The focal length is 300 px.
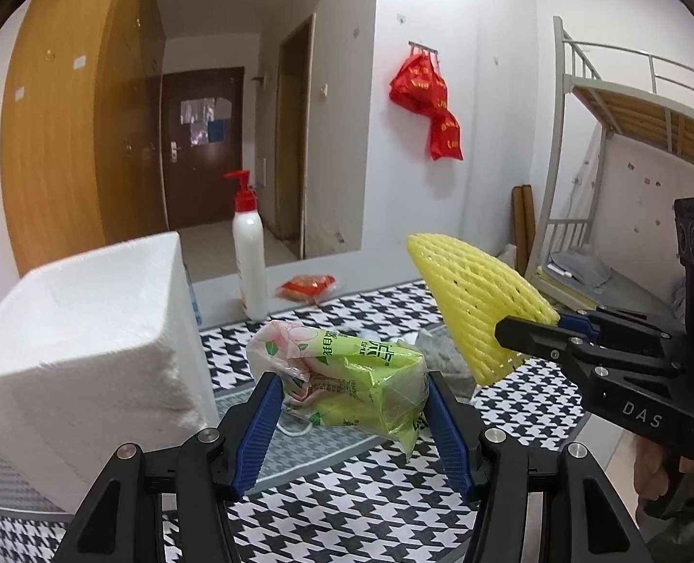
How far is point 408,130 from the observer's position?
1377 millimetres

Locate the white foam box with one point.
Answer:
(84, 341)

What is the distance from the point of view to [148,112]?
6.411 ft

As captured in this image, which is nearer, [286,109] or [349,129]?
[349,129]

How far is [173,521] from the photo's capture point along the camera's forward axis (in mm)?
141

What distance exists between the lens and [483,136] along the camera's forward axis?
63.97 inches

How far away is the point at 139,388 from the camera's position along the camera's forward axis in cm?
10.5

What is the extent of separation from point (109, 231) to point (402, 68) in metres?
1.604

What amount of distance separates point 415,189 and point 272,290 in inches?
51.26

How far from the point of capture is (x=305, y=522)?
0.532 feet

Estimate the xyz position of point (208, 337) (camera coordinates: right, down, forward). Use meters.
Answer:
(-0.183, 0.072, 0.356)

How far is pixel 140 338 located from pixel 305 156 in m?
2.123

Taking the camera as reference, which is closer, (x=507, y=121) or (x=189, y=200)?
(x=507, y=121)

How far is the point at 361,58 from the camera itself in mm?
1194

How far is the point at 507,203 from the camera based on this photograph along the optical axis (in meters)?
2.009

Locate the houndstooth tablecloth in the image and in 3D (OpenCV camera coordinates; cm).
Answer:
(349, 509), at (0.1, 17.0, 17.4)

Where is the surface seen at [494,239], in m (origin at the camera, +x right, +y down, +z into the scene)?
(1.141, -0.344, 2.099)

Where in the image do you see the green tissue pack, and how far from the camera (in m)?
[349, 374], 0.103 m

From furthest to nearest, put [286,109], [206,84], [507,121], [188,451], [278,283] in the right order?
[206,84], [286,109], [507,121], [278,283], [188,451]

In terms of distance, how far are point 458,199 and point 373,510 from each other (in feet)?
6.052
